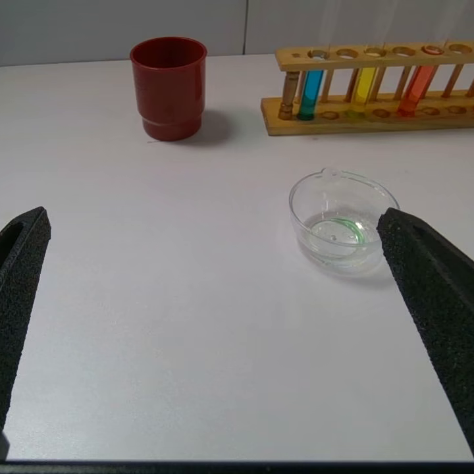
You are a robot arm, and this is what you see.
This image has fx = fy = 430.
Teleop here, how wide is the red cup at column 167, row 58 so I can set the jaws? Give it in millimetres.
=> 73 mm.
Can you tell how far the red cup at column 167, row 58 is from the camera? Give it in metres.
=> 0.488 m.
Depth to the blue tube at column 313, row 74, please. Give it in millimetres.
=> 448 mm.
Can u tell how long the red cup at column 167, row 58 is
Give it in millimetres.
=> 115 mm.
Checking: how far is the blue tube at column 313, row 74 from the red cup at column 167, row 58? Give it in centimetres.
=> 16.4 cm.
